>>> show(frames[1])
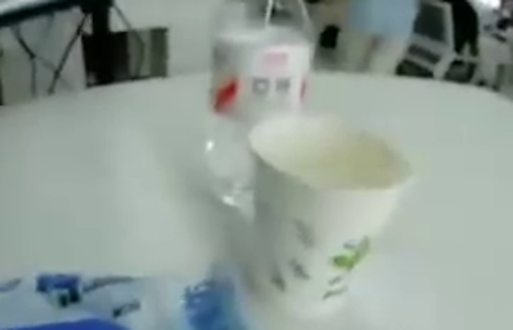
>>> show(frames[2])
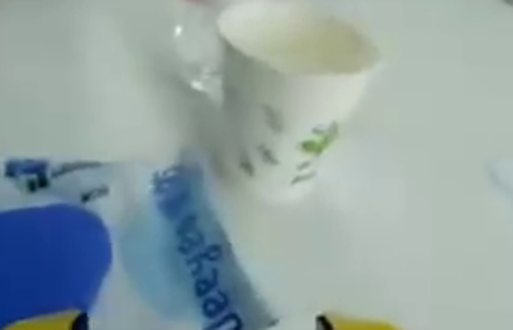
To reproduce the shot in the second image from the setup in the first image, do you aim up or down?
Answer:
Down.
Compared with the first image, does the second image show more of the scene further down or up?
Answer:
Down.
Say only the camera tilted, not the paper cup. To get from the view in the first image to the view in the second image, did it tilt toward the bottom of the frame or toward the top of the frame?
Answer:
Toward the bottom of the frame.
